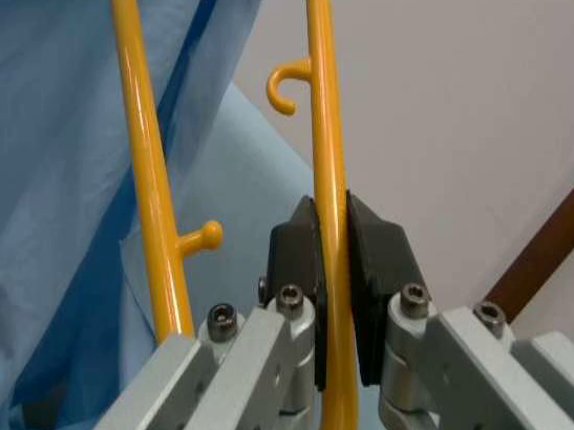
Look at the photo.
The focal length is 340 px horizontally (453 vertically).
- For this image, determine the depth of the spot at 532,310. Measure in cm. A rough figure will do.
- Approximately 63cm.
- what is distance of the spot at 566,155 to the camera
Measure in cm. A rough figure will do.
- Looks like 60cm.
- the depth at the spot at 302,48? Measure in cm. A rough figure will do.
- The spot at 302,48 sits about 65cm away.
